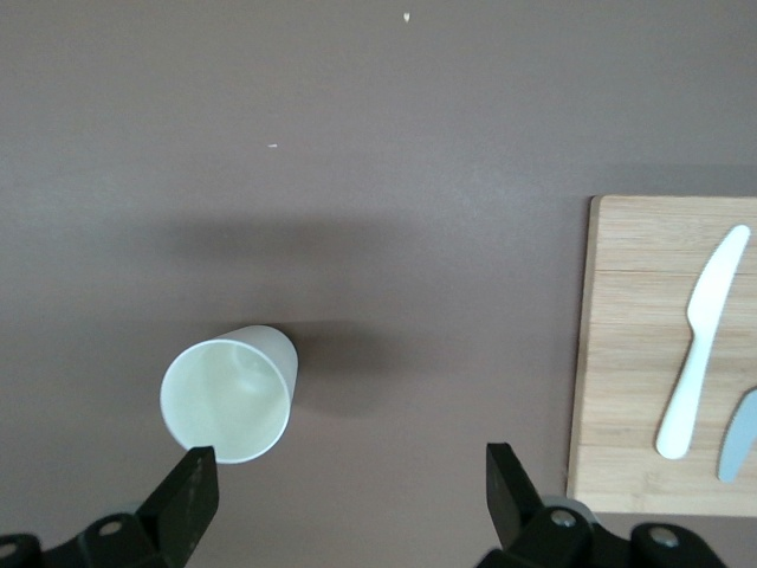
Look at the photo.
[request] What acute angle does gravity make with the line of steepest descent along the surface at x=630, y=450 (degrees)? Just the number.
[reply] 89
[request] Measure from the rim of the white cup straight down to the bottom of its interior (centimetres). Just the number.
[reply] 8
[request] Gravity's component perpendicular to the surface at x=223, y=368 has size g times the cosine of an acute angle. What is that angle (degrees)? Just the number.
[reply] 81
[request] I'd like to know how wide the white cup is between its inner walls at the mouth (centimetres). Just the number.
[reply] 7
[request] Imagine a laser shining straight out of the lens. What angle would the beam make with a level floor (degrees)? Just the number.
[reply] 82
